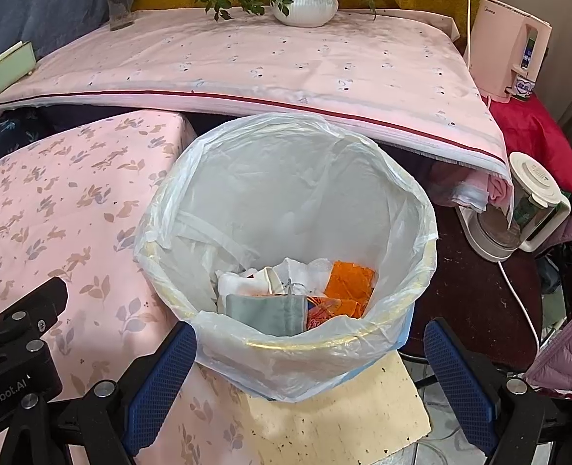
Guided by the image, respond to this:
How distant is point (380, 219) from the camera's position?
32.3cm

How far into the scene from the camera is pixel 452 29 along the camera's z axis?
609 millimetres

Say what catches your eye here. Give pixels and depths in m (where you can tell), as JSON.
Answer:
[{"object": "potted plant", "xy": [305, 1], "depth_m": 0.535}, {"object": "yellow board", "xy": [339, 423], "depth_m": 0.347}, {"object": "green box", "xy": [11, 68]}, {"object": "white plastic bag", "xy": [290, 188], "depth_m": 0.377}, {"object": "grey mask", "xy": [268, 313], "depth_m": 0.327}, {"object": "flower vase", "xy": [118, 6]}]

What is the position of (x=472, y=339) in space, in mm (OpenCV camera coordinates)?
(332, 191, 448)

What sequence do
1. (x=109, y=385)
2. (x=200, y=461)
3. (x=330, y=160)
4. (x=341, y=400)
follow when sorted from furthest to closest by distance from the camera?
(x=341, y=400)
(x=330, y=160)
(x=200, y=461)
(x=109, y=385)

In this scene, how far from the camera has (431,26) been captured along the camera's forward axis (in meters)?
0.649

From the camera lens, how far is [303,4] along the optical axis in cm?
53.9

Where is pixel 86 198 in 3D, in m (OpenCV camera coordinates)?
(-0.220, -0.038, 0.280)

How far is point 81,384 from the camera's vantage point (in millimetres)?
160

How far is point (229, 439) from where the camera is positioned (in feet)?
0.776

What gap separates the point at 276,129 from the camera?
12.66 inches

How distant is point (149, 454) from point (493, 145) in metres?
0.438

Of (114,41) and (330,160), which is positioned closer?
(330,160)

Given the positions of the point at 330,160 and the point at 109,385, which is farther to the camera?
the point at 330,160

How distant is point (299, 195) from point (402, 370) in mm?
293

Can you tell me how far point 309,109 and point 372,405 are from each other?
394 mm

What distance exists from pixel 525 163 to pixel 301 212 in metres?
0.437

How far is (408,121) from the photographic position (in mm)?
309
